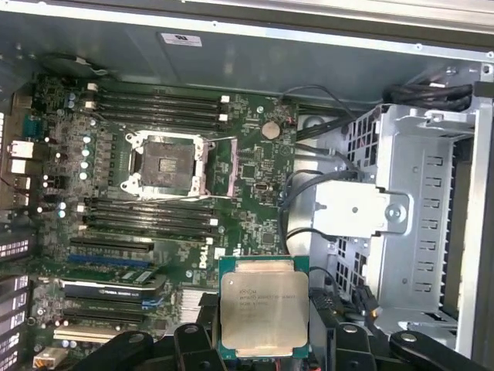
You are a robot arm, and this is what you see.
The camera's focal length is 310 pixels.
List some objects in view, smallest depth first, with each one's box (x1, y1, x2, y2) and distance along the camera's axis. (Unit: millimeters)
metal CPU socket: [220, 257, 309, 358]; 146 mm
black cable: [383, 84, 472, 111]; 250 mm
black cable: [277, 171, 359, 254]; 286 mm
blue expansion slot: [68, 254, 151, 268]; 341 mm
black RAM slot: [63, 308, 145, 324]; 342 mm
black RAM slot: [70, 237, 154, 253]; 342 mm
black cable: [296, 143, 360, 172]; 348 mm
black RAM slot: [90, 209, 211, 230]; 351 mm
black RAM slot: [84, 218, 215, 240]; 351 mm
green computer motherboard: [0, 76, 297, 359]; 352 mm
black RAM slot: [96, 90, 218, 110]; 353 mm
black cable: [286, 227, 337, 242]; 356 mm
black cable: [296, 117, 355, 141]; 366 mm

